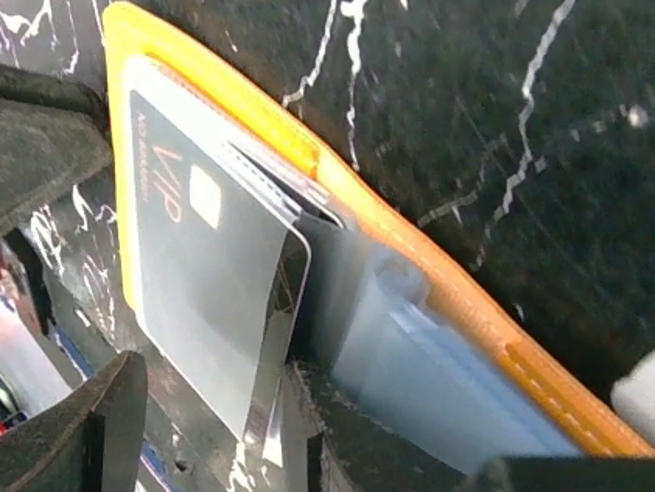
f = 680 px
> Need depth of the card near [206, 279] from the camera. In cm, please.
14.6
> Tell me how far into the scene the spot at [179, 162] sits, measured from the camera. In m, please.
0.133
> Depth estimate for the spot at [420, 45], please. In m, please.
0.093
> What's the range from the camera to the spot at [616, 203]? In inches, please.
3.2
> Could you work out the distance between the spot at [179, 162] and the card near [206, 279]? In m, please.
0.028
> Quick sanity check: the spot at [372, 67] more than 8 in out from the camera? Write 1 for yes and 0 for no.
0
